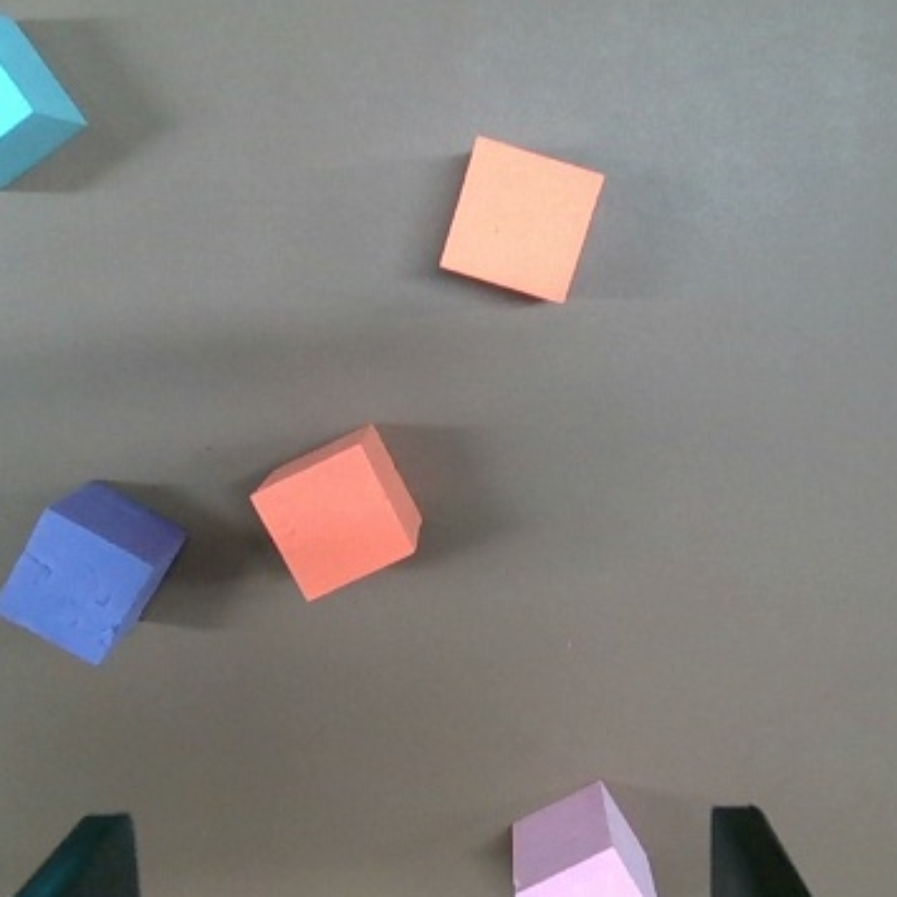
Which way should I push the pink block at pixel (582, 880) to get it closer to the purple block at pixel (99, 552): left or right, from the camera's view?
left
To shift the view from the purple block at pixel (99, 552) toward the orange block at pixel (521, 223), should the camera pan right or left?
right
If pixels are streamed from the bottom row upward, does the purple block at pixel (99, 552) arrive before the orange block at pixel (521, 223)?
yes
